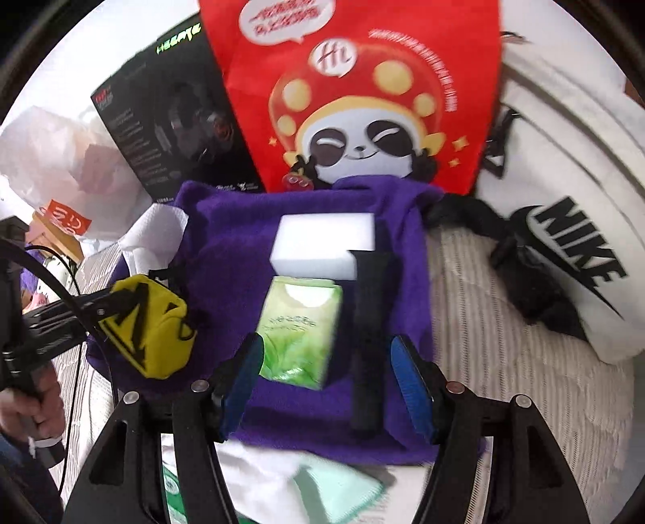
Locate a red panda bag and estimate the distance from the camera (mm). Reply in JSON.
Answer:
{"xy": [363, 93], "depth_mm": 155}

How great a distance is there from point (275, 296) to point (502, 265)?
0.642 feet

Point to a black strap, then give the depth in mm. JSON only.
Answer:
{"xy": [369, 339], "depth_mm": 171}

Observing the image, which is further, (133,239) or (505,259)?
(133,239)

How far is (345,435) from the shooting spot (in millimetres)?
138

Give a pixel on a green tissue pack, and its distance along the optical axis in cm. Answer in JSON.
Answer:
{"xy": [300, 327], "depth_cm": 16.3}

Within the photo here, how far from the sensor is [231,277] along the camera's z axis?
22.6 centimetres

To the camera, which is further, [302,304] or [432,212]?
[432,212]

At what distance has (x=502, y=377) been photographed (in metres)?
0.146

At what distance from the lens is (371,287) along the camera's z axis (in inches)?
6.99

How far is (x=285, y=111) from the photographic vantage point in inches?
7.14

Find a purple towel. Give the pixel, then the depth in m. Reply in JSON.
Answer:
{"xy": [226, 250], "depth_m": 0.245}

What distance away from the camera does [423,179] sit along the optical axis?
0.695ft

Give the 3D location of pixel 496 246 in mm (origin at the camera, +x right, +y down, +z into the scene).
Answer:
(155, -24, 188)

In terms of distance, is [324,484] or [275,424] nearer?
[324,484]

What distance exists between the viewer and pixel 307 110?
177 millimetres

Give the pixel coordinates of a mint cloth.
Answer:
(339, 492)

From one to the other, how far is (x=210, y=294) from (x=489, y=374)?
0.836 ft

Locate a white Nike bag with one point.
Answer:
(573, 210)

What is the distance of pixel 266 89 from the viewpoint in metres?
0.165

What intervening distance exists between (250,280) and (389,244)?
0.128m

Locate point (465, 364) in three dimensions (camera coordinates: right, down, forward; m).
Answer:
(0.105, 0.069, 0.159)

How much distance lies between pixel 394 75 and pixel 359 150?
0.253 ft
